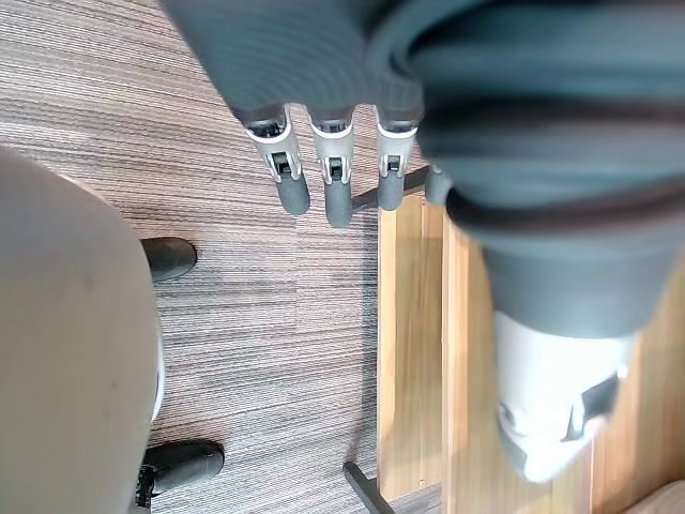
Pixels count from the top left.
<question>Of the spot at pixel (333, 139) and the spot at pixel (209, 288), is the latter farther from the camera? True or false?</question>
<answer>true</answer>
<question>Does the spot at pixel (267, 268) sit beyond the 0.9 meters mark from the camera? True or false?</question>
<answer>false</answer>
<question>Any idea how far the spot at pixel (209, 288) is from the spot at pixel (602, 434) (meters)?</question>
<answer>0.516 meters</answer>
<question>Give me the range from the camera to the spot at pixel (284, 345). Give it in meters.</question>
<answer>0.581 meters</answer>
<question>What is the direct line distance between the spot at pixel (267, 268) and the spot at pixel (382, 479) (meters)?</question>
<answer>0.424 meters</answer>
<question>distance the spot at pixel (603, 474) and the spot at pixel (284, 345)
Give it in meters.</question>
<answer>0.459 meters</answer>
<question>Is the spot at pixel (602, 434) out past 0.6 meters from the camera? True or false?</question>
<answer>false</answer>
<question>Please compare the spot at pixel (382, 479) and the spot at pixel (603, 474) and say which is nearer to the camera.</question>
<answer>the spot at pixel (603, 474)</answer>
